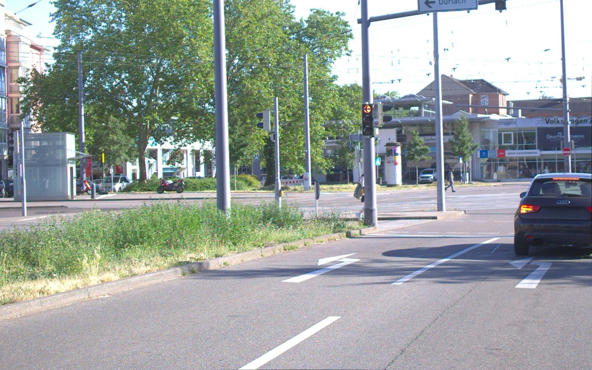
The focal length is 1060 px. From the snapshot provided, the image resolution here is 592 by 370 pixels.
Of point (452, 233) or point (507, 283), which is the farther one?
point (452, 233)

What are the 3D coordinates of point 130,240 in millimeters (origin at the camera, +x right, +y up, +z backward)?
(-2880, -1031, -18580)

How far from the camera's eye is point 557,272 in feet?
50.3

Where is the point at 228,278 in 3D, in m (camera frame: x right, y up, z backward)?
(-0.89, -1.31, -14.37)

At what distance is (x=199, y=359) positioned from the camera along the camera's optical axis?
836 cm

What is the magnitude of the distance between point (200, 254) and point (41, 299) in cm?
591

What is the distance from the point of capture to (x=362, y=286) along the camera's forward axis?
13.3 m

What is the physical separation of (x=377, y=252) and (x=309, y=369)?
35.4 feet

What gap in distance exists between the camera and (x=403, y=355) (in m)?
8.65

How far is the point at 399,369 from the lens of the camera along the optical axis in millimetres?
8018

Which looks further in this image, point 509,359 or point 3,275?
point 3,275

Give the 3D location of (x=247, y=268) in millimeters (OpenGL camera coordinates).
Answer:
(-698, -1292, -15829)

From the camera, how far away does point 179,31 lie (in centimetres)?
7973

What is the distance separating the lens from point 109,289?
12125 mm

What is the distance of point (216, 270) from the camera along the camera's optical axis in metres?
15.2

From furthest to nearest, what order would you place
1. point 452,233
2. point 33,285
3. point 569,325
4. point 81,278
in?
point 452,233 → point 81,278 → point 33,285 → point 569,325

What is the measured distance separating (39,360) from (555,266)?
10029 millimetres

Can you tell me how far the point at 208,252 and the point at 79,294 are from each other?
18.0ft

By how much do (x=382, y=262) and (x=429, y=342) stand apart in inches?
301

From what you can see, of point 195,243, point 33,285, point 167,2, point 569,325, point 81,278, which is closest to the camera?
point 569,325

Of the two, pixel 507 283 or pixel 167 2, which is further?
pixel 167 2

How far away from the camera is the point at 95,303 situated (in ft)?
38.7

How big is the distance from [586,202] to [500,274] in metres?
3.21
